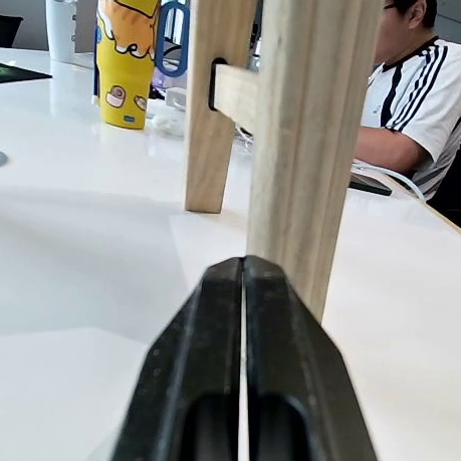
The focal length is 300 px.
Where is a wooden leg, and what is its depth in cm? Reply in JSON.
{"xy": [320, 40], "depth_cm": 8.7}
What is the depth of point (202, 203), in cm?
27.1
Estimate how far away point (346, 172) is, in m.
0.11
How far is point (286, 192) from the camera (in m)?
0.10
